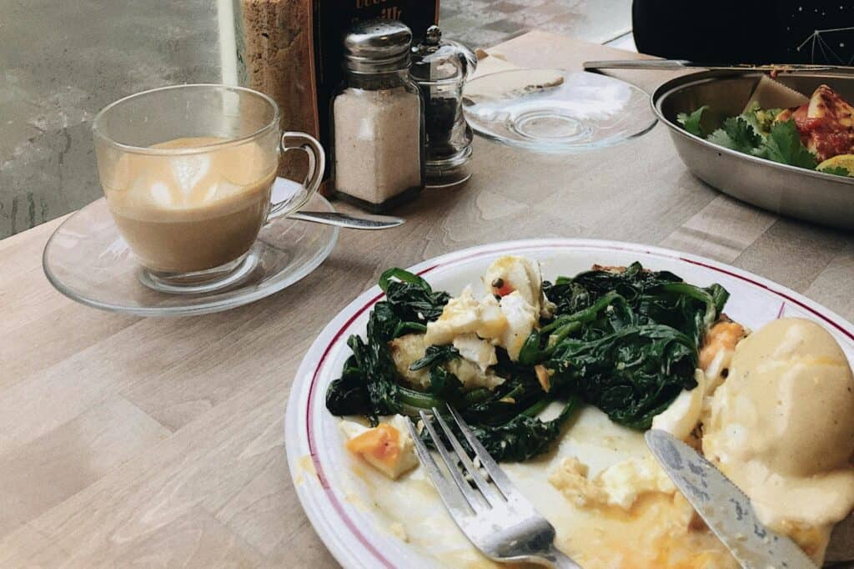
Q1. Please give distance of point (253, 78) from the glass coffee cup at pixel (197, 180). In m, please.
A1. 0.102 metres.

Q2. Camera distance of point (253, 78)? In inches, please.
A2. 24.8 inches.

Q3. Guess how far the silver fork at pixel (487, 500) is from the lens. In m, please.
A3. 0.440 metres.

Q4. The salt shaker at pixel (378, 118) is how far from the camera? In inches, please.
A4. 24.4 inches.

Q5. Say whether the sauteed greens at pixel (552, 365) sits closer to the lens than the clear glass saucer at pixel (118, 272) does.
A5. Yes.

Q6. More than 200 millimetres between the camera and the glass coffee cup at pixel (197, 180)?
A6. Yes.

